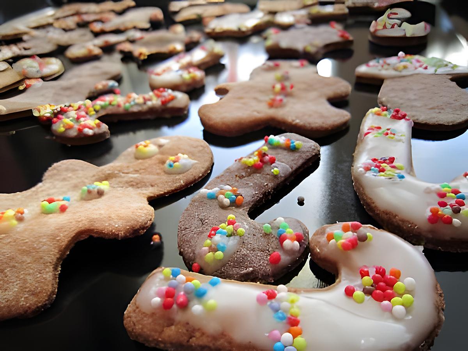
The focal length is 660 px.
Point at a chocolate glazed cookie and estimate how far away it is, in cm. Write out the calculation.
Position in the image: (232, 223)
Edge pixels: (210, 273), (299, 136)
Span in pixels = √((299 - 210)² + (273 - 136)²) = 163 px
Real span ≈ 4.2 cm
Depth = focal length × real span / span in pixels = 660 × 4.2 / 163 = 17.0 cm
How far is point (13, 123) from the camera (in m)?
0.216
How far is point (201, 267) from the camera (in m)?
0.160
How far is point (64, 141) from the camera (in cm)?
20.9
